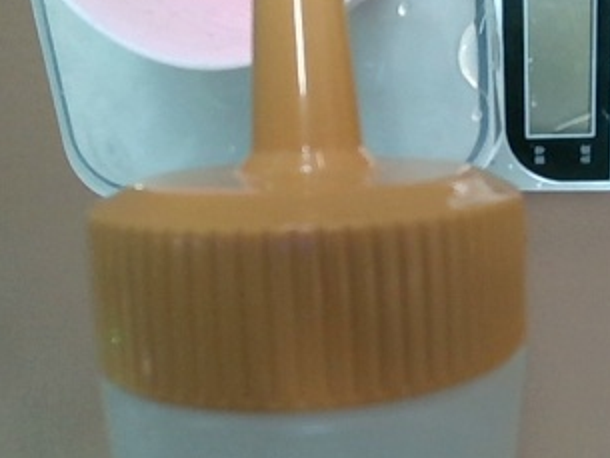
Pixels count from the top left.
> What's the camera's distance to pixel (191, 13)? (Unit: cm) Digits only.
17.7
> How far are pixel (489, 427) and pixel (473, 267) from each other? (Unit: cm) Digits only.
8.8
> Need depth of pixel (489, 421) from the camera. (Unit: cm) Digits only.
30.0
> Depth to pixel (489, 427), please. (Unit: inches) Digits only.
11.9
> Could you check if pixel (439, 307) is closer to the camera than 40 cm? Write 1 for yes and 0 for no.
1
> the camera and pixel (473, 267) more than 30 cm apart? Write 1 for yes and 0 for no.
0
